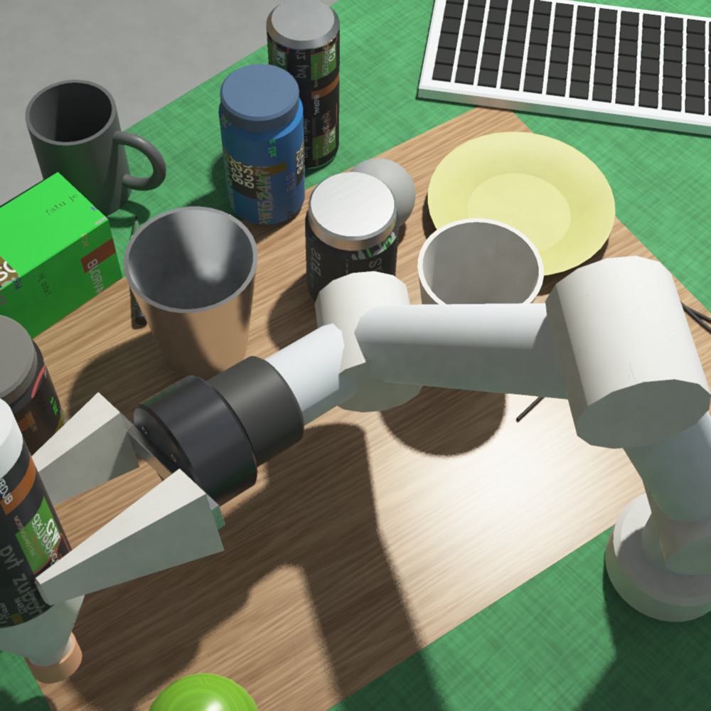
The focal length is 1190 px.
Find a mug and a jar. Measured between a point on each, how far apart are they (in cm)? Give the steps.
Mug: pixel (92, 156), depth: about 86.7 cm
Jar: pixel (262, 143), depth: about 83.9 cm
Gap across the image: about 12.7 cm
Depth gap = 86.7 - 83.9 = 2.8 cm
Distance = sqrt(gap across the image^2 + depth gap^2) = sqrt(12.7^2 + 2.8^2) = 13.0 cm
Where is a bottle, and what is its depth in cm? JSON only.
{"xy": [28, 558], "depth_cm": 60.9}
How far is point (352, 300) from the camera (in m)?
0.726
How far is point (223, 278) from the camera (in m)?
0.841
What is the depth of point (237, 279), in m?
0.830
